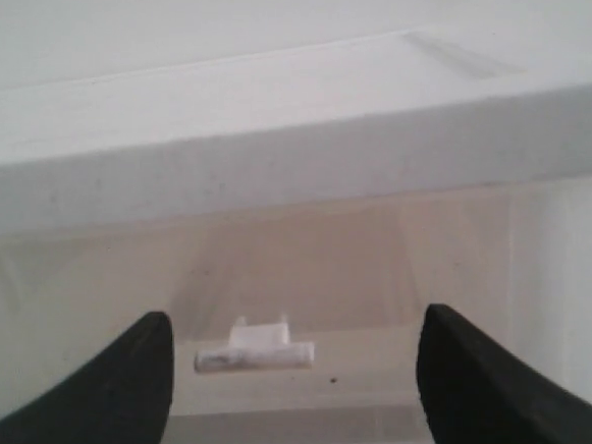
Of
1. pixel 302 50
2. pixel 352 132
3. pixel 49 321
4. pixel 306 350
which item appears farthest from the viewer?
pixel 302 50

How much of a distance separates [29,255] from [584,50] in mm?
333

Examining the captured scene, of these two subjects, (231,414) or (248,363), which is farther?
(231,414)

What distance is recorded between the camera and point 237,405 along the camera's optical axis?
152 mm

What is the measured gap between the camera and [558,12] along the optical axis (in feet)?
1.02

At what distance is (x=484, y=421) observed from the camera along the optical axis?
0.08m

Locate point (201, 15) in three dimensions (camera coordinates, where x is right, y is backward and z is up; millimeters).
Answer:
(-64, -337, 139)

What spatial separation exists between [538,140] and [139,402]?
9.2 centimetres

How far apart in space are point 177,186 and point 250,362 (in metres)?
0.05

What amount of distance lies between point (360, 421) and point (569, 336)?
62mm

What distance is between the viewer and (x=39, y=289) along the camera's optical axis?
0.14 m

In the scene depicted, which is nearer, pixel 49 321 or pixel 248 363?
pixel 248 363

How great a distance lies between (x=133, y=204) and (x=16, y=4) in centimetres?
31.6

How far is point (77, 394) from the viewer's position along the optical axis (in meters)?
0.08

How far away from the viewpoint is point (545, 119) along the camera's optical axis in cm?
9.8

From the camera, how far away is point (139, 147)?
0.11 meters

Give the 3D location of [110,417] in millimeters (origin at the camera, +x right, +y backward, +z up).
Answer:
(-30, -83, -31)

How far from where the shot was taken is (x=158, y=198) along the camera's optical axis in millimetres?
114

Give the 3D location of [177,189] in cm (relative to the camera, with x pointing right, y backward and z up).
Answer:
(-2.6, -11.2, 0.7)

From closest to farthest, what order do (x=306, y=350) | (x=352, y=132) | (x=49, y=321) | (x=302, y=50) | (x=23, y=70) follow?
(x=352, y=132)
(x=306, y=350)
(x=49, y=321)
(x=302, y=50)
(x=23, y=70)

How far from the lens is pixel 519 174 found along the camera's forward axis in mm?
103

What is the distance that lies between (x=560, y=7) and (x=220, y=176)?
11.62 inches

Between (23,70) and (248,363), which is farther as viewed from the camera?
(23,70)
